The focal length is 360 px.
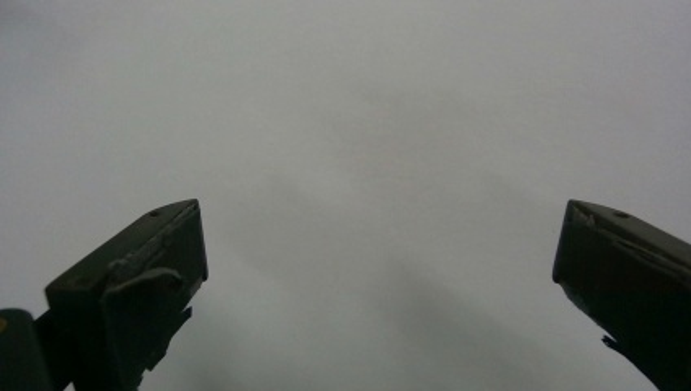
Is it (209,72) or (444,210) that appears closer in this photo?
(444,210)

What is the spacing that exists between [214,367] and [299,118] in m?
0.124

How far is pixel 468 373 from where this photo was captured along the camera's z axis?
0.132 m

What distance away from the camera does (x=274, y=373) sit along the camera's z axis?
13.8 centimetres

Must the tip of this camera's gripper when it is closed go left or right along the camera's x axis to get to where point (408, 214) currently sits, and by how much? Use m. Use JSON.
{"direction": "right", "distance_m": 0.020}

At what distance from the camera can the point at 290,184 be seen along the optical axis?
173mm

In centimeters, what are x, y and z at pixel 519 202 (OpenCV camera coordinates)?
(7.8, 0.3, 15.9)

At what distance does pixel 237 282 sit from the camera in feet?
0.508

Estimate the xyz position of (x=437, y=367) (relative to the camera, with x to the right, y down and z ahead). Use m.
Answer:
(0.035, 0.065, 0.134)

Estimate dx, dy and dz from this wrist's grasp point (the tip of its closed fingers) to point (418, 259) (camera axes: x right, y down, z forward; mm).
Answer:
(23, 21, 40)

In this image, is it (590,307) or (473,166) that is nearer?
(590,307)

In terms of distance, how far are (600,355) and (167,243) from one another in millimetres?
152

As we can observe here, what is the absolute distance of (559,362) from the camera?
131 mm

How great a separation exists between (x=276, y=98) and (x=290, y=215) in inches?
2.83

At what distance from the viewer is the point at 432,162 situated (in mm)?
172

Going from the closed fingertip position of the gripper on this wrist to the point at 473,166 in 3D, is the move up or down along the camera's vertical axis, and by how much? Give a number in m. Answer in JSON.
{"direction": "up", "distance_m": 0.020}

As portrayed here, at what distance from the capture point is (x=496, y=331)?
0.451 ft

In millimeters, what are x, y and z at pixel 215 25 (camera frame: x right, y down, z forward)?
(-84, -110, 229)

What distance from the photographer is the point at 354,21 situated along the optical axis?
0.719 ft

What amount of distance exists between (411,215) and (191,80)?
152mm

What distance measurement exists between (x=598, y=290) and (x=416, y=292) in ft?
0.263

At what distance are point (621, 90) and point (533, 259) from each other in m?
0.107

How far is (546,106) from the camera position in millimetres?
180

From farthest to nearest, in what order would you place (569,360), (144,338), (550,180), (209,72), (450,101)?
(209,72) → (450,101) → (550,180) → (569,360) → (144,338)

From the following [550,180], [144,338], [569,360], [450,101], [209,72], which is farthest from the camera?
[209,72]

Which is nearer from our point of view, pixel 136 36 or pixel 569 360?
pixel 569 360

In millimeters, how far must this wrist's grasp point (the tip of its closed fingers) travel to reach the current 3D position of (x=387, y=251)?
47
